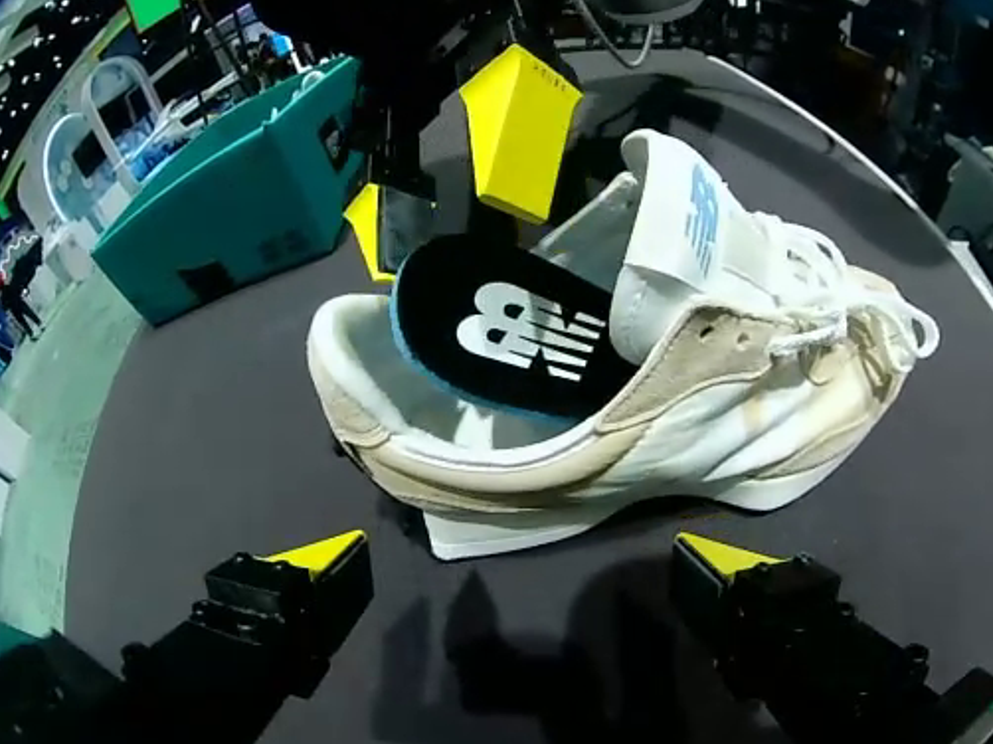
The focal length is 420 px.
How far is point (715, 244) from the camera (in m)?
0.095
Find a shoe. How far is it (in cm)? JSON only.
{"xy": [772, 351], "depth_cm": 11.2}
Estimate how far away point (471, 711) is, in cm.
14.4
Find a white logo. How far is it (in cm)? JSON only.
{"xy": [517, 327], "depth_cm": 12.1}
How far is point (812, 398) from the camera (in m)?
0.139
